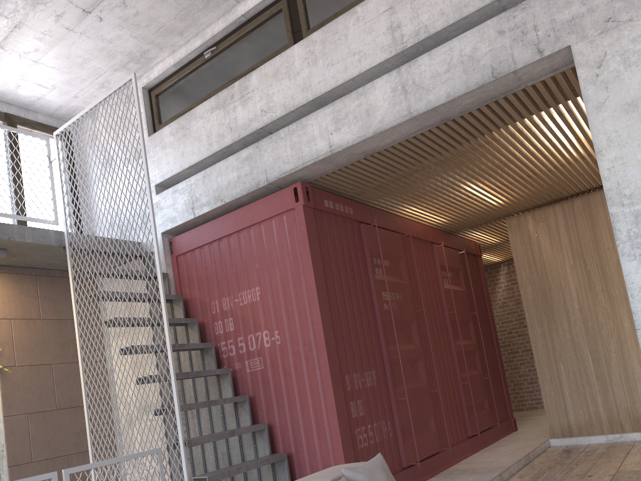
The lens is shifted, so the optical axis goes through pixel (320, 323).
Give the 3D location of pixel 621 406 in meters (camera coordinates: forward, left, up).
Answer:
(6.93, -3.81, -1.05)

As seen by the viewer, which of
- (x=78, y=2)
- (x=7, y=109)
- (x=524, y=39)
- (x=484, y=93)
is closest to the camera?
(x=524, y=39)

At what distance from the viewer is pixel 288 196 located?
5.19 metres

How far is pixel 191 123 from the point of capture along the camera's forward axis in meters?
5.83

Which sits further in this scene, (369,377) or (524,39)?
(369,377)

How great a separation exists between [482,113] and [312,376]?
8.81 ft

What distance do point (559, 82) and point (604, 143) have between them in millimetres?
907

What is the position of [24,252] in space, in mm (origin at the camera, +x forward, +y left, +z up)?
(5508, 2968, 714)

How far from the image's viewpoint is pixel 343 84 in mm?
4741

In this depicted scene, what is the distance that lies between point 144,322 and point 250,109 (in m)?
2.29

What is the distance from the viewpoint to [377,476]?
10.1 ft

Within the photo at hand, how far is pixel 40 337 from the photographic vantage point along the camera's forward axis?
598 cm

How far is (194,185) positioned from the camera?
228 inches

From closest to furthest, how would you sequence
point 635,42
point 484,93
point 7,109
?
point 635,42 < point 484,93 < point 7,109

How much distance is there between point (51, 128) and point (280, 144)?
348 cm

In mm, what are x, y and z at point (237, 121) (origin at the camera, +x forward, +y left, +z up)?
(5434, 821, 1999)

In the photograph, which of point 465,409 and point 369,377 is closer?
point 369,377

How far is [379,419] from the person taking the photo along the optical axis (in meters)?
5.50

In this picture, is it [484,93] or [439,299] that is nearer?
[484,93]

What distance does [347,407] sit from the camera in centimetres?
508

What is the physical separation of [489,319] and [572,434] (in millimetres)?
2286

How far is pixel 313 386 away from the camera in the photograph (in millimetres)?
5045

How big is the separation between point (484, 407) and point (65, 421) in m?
5.46
